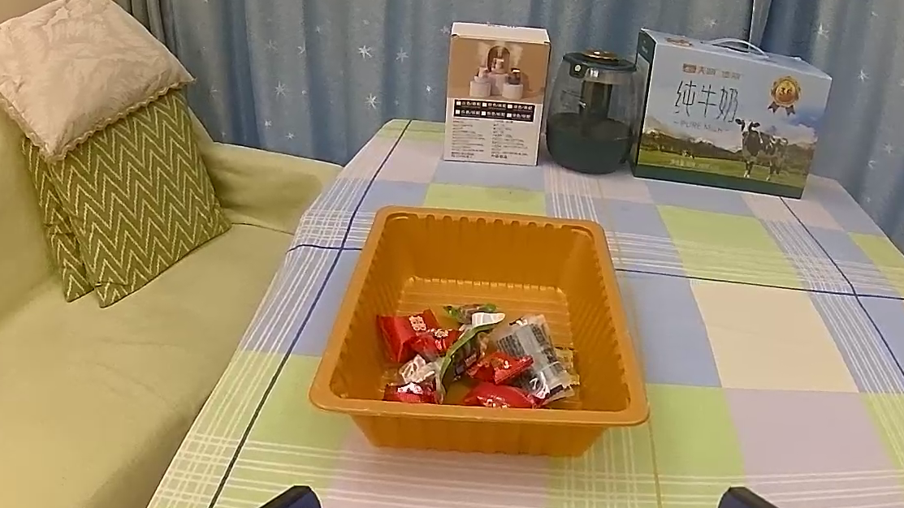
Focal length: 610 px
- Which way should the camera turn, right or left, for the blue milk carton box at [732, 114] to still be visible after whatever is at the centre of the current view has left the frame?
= right
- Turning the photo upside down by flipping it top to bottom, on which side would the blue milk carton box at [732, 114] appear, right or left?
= right
